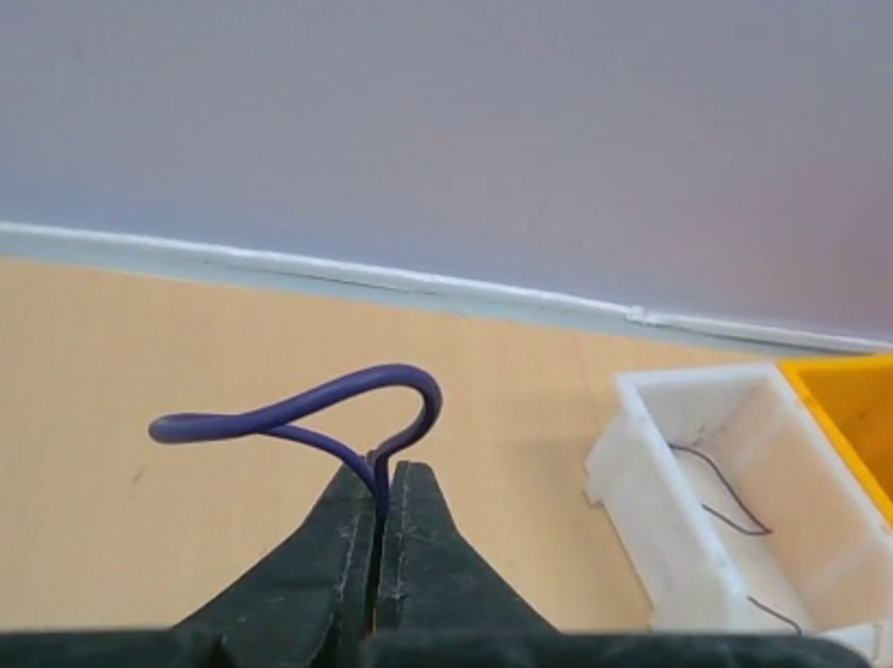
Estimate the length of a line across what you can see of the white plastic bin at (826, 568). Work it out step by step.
Real size ≈ 16.6 cm
Opposite edges: (587, 474), (888, 526)
Size in the image = √((888 - 587)² + (526 - 474)²) = 305 px
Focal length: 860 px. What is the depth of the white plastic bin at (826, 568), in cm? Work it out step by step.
Depth = focal length · real size / size in the image = 860 · 16.6 / 305 = 46.8 cm
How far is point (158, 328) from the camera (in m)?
0.530
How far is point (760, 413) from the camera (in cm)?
53.3
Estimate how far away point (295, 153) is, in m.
0.544
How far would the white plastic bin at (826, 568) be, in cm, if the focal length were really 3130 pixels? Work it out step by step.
Depth = focal length · real size / size in the image = 3130 · 16.6 / 305 = 170.4 cm
